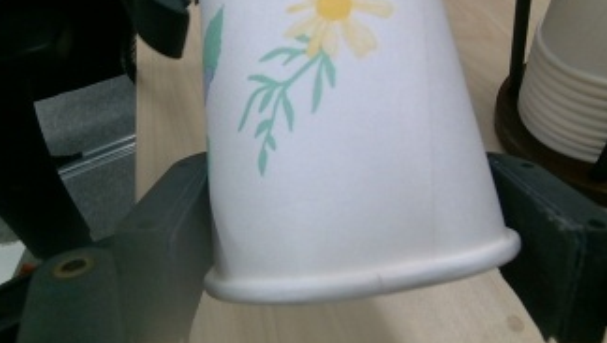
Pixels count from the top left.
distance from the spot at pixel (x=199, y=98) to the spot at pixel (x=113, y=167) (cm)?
Roughly 113.8 cm.
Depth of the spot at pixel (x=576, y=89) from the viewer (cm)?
Roughly 16.2 cm from the viewpoint.
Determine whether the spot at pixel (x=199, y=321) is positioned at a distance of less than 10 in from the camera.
yes
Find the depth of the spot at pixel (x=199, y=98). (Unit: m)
The depth is 0.296 m.
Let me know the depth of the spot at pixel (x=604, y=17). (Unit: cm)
Depth: 14.1 cm.
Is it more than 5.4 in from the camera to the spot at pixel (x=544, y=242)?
no
